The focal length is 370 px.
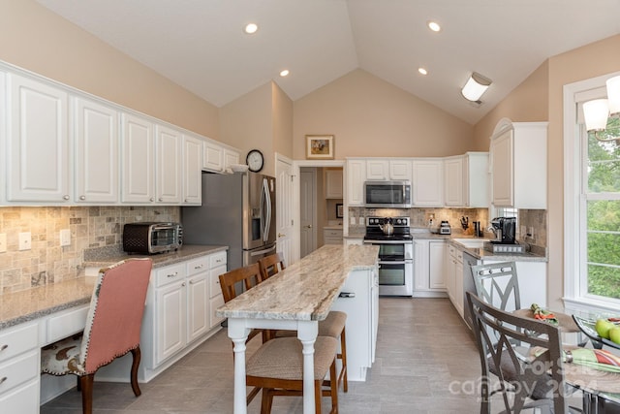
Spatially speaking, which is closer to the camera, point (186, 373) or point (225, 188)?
point (186, 373)

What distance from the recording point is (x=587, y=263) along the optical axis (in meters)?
3.15

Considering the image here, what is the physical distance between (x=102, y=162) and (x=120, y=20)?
1281mm

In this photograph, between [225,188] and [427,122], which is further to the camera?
[427,122]

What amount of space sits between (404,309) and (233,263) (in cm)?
237

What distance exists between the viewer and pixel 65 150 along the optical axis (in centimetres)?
238

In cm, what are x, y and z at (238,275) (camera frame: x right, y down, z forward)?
(-41, 40, 214)

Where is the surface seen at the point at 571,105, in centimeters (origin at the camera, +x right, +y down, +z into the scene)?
(224, -87, 317)

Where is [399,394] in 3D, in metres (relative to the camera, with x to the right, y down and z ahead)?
(0.65, 1.36, 2.69)

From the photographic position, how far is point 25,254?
2428 millimetres

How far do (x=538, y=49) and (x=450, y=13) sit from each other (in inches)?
33.3

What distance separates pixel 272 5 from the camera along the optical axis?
3.79 meters

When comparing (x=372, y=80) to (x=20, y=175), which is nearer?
(x=20, y=175)

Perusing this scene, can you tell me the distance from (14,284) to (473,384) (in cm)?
327

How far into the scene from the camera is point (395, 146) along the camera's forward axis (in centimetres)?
637

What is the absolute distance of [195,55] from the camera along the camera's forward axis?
400 cm

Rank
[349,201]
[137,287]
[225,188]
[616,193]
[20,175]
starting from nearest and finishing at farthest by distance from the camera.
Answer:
[20,175] → [137,287] → [616,193] → [225,188] → [349,201]

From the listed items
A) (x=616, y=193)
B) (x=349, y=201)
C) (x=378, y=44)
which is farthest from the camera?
(x=349, y=201)

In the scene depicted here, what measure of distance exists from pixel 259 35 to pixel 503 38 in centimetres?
251

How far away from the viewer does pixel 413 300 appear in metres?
5.48

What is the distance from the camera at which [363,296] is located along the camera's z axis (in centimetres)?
286

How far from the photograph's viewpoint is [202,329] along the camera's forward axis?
3.67 m

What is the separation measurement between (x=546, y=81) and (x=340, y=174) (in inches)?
207
